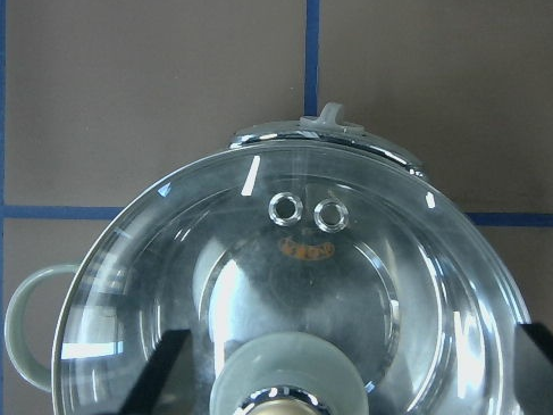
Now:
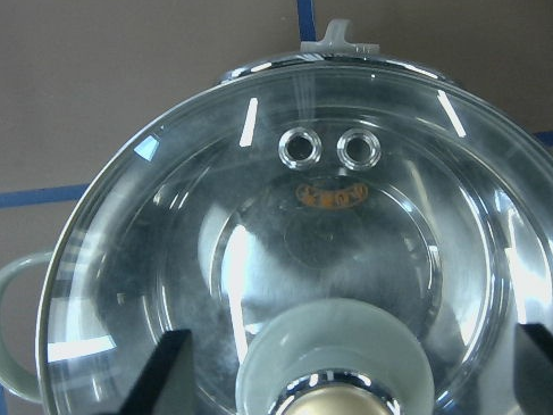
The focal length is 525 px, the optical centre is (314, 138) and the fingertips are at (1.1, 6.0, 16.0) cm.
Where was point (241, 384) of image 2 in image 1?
[215, 392]
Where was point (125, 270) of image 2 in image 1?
[133, 288]
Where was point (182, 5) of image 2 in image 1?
[207, 66]
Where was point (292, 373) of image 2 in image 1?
[257, 386]
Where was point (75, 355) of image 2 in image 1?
[83, 356]
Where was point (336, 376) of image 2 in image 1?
[291, 392]
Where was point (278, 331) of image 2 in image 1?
[251, 352]
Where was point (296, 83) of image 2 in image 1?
[290, 155]
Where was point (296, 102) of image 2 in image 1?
[289, 170]
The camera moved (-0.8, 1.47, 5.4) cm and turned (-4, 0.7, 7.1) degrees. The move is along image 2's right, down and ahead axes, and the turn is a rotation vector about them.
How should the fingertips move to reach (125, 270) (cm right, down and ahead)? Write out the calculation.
Match in image 1: (133, 288)
Lens distortion: small
Corrected for the turn = (133, 288) rotated by (4, -0.7, -7.1) degrees = (147, 271)
Disparity in x = 147 - 125 = 22 px
Pixels from centre = 147 - 314 = -167 px
Depth = (focal length * move right - pixels from centre * move ahead) / disparity = (525 * (-0.8) - (-167) * 5.4) / 22 = (-420 - (-901.8)) / 22 = 481.8 / 22 = 21.9 cm
Right of the camera = (x - centre x) * depth / focal length = (125 - 314) * 21.9 / 525 = -7.9 cm
Down from the camera = (y - centre y) * depth / focal length = (270 - 138) * 21.9 / 525 = 5.5 cm
From the fingertips = (right, down, depth) - fingertips = (-7.9, 5.5, 21.9) - (1.1, 6.0, 16.0) = (-9.0, -0.5, 5.9) cm
Is that point where the fingertips would close? no
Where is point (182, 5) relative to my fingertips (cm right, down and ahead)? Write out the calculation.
Match in image 1: (207, 66)
Lens distortion: small
Corrected for the turn = (207, 66) rotated by (4, -0.7, -7.1) degrees = (189, 43)
Disparity in y = 43 - 5 = 38 px
Pixels from centre = 43 - 138 = -95 px
Depth = (focal length * move down - pixels from centre * move ahead) / disparity = (525 * 1.47 - (-95) * 5.4) / 38 = (771.75 - (-513)) / 38 = 1284.75 / 38 = 33.8 cm
Right of the camera = (x - centre x) * depth / focal length = (182 - 314) * 33.8 / 525 = -8.5 cm
Down from the camera = (y - centre y) * depth / focal length = (5 - 138) * 33.8 / 525 = -8.6 cm
From the fingertips = (right, down, depth) - fingertips = (-8.5, -8.6, 33.8) - (1.1, 6.0, 16.0) = (-9.6, -14.6, 17.8) cm
Is that point where the fingertips would close? no
